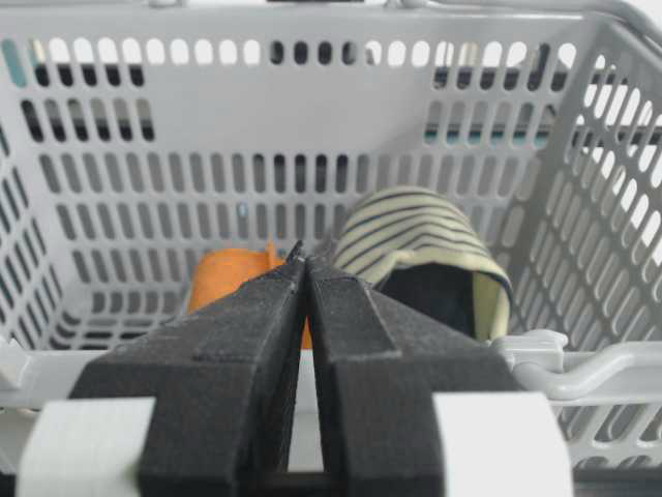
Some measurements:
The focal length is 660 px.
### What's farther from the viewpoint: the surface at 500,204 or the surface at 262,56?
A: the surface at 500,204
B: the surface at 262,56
A

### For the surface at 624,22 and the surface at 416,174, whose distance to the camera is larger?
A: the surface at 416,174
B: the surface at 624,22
A

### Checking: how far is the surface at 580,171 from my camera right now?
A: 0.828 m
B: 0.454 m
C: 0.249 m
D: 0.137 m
B

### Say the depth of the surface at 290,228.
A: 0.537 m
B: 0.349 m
A

